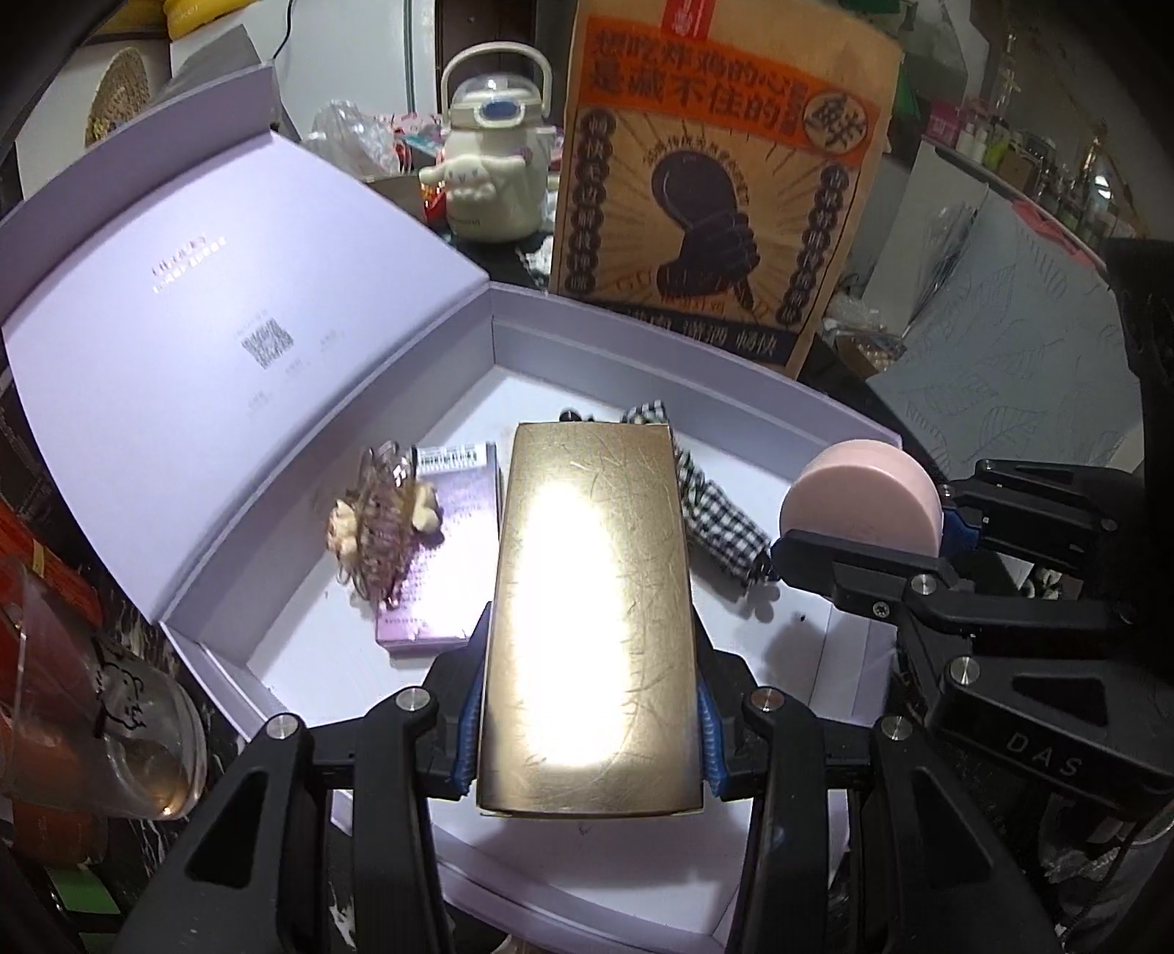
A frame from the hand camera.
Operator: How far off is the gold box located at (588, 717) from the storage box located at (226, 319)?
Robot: Looks like 205 millimeters.
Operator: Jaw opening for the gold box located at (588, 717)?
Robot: 43 millimeters or so.
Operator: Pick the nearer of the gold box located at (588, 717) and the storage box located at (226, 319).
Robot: Pretty sure it's the gold box.
